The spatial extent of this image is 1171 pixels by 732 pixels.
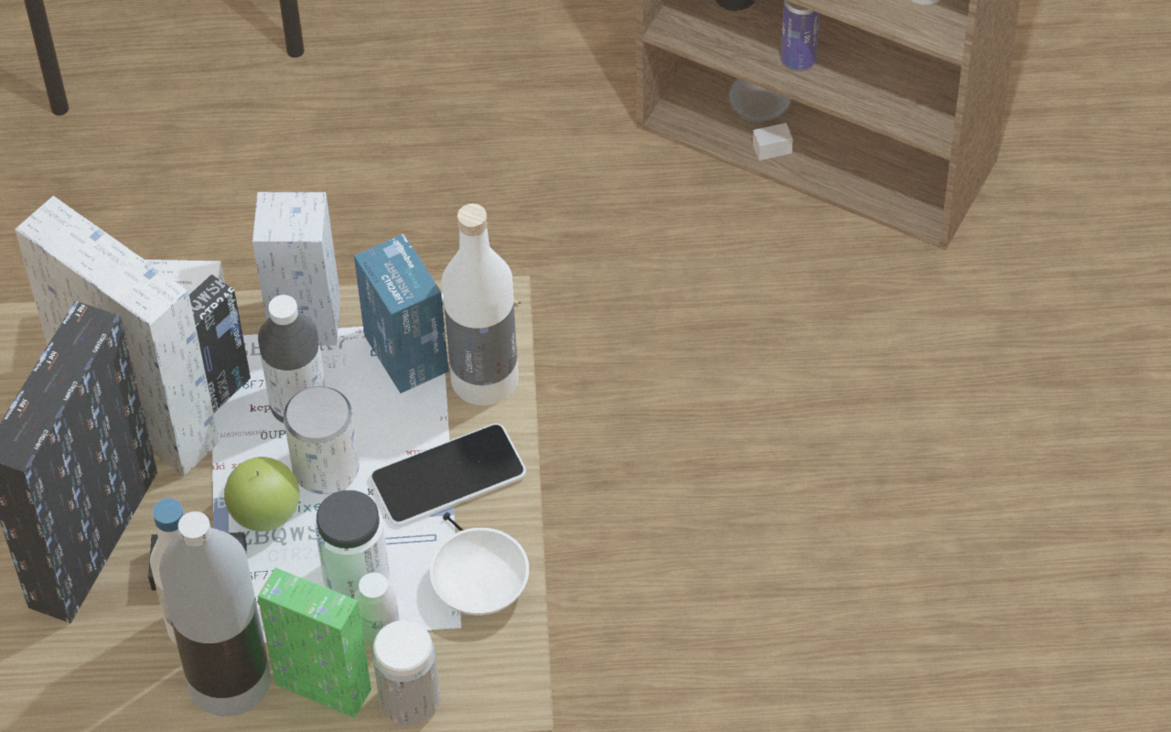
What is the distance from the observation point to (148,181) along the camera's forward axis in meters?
4.838

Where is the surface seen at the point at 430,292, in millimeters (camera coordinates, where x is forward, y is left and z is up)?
(3416, 168, 80)

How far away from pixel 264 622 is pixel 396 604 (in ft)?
0.527

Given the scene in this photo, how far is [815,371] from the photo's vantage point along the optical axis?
4614mm

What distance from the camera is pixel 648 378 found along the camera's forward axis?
461.3 centimetres

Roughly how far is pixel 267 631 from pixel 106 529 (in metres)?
0.263

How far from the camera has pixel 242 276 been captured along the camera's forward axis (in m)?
4.731

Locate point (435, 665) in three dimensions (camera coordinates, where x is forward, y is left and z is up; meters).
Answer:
(3.241, 0.154, -0.309)

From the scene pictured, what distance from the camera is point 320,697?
3295 millimetres

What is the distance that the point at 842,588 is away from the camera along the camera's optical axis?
14.451 ft

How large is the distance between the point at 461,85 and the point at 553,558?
879mm

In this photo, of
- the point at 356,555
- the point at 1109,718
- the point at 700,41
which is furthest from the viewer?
the point at 700,41

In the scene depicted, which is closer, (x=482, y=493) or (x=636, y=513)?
(x=482, y=493)

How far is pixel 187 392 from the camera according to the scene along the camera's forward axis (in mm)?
3374

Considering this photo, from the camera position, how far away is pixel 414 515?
342.7 centimetres

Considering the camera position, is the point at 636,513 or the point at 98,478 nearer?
the point at 98,478

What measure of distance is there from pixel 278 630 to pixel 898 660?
1358 mm
